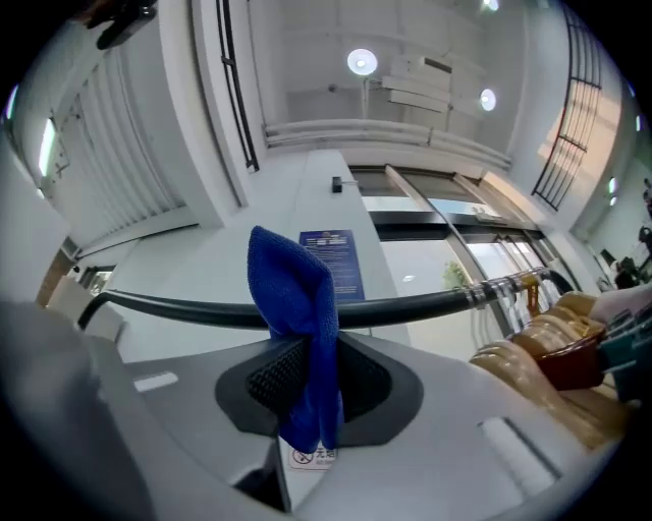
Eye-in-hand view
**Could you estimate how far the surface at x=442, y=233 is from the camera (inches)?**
52.0in

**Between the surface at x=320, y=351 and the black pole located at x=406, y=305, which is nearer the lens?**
the surface at x=320, y=351

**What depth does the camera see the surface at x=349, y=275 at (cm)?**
66.0cm

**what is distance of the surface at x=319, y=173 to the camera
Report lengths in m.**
1.542m

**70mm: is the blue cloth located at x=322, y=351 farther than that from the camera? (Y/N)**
Y

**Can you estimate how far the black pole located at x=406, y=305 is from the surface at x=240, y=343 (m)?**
0.623m

